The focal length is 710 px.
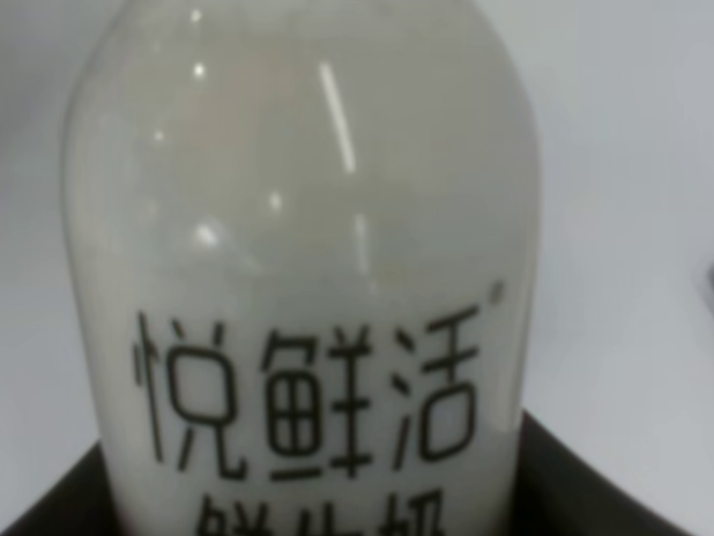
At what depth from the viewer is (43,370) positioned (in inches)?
13.33

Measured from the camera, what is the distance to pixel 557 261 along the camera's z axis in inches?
14.92

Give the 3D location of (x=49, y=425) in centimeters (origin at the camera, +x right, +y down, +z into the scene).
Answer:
(-14.2, 7.3, 32.9)

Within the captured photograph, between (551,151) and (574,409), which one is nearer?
(574,409)

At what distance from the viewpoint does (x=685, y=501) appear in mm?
333

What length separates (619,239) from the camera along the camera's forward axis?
386mm

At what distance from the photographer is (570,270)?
377 mm

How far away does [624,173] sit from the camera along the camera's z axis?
40.2 centimetres

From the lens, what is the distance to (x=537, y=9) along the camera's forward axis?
1.405ft

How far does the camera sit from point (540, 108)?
41.5 cm

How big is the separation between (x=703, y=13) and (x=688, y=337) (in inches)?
7.81

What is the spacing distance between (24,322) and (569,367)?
0.881ft

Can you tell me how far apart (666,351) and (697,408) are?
0.101 ft

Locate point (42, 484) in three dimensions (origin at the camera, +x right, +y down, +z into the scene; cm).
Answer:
(-14.0, 9.7, 31.8)

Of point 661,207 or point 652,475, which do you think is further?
point 661,207

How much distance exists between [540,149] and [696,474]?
18.6 centimetres

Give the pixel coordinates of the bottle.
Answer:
(299, 282)
